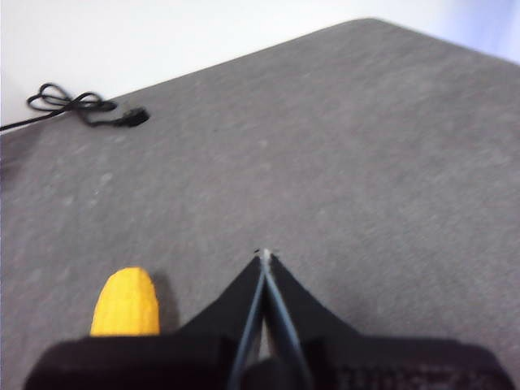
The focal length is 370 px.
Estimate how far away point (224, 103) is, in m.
0.564
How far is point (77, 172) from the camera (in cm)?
49.1
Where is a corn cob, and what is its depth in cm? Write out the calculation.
Pixel: (124, 303)
Opposite edges: (97, 301), (158, 301)
Span in the image = 158 − 97 = 61 px
Physical span ≈ 4.0 cm
Depth = focal length × physical span / span in the image = 370 × 4.0 / 61 = 24.3 cm
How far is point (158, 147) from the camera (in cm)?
49.5
